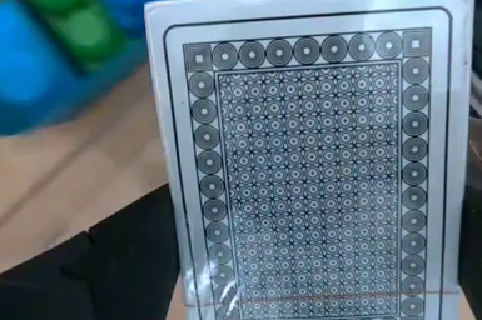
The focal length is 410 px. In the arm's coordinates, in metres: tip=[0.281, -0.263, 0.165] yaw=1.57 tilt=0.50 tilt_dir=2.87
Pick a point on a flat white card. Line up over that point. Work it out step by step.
Flat white card: at (313, 150)
Where the gripper would land: (310, 196)
Error right in the picture ≈ -0.004 m
Error up in the picture ≈ 0.011 m
Picture right, in the arm's axes = (cos(yaw), sin(yaw)) = (cos(1.57), sin(1.57)) = (0.001, 1.000)
Picture up, in the arm's axes = (-sin(yaw), cos(yaw)) = (-1.000, 0.001)
Move = error right · picture right + error up · picture up = -0.004 · (0.001, 1.000) + 0.011 · (-1.000, 0.001) = (-0.011, -0.004) m
New position = tip + move = (0.281, -0.263) + (-0.011, -0.004) = (0.270, -0.267) m
Distance to move = √((-0.011)² + (-0.004)²) = 0.012 m
Lined up before moving (within 0.02 m)? 0.012 < 0.02, so yes
